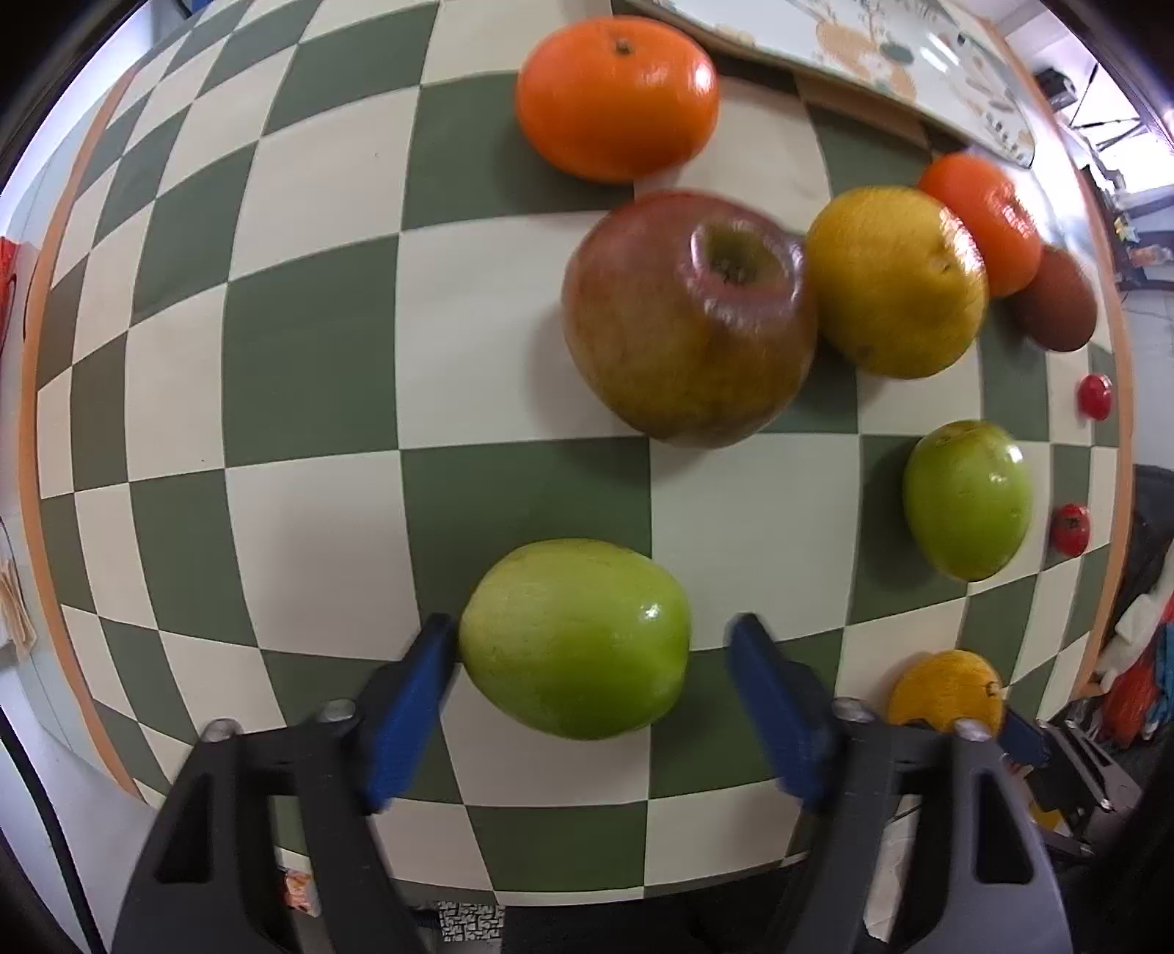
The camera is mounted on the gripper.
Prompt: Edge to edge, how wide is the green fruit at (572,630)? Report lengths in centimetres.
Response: 5.4 cm

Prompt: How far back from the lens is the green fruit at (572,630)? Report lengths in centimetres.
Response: 9.3 cm

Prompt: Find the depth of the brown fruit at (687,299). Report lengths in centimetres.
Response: 7.3 cm

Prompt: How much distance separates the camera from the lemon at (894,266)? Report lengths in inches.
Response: 2.9 in

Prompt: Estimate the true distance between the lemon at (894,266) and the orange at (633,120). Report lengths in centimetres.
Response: 7.3 cm

